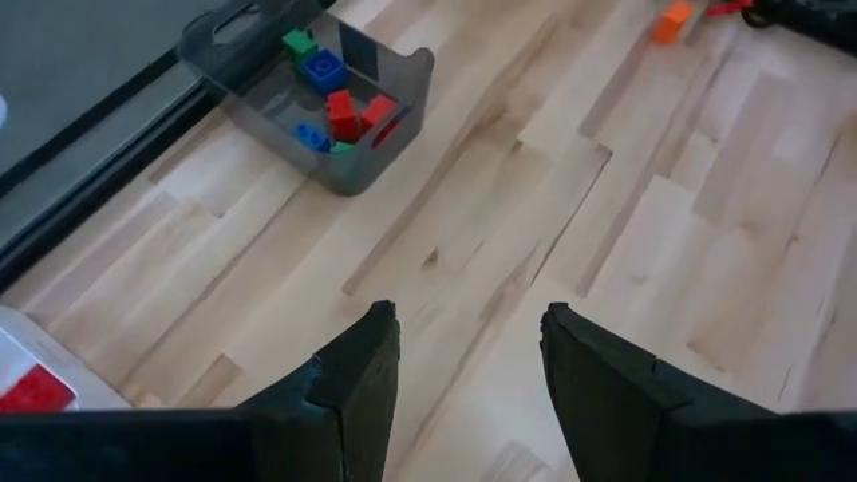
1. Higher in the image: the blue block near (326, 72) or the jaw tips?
The blue block near (326, 72) is higher in the image.
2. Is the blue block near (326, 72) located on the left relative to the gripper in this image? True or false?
True
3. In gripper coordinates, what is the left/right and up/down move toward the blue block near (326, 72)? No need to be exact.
Move 12 centimeters left and 7 centimeters up.
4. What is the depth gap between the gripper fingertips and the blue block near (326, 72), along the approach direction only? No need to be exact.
Looks like 37 centimeters.
